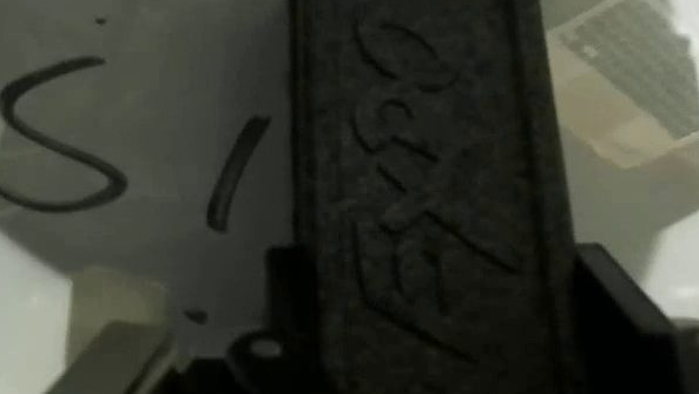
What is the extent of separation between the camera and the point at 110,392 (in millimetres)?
109

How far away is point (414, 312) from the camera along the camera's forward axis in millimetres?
148

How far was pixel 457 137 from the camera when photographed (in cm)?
16.3

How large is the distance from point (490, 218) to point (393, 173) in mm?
19

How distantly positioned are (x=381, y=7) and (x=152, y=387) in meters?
0.092

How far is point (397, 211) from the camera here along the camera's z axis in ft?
0.508

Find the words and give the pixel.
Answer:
[118, 179]

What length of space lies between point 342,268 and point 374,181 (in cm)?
1.8

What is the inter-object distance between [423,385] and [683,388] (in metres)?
0.043

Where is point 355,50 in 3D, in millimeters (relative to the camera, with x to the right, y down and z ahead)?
(1, -28, 167)

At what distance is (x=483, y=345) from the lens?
148 millimetres

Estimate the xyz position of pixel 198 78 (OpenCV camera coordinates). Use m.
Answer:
(-0.036, -0.028, 0.206)

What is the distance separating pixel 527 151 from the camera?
16.4cm

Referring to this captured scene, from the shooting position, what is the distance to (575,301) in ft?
0.524

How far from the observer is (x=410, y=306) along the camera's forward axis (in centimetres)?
14.8
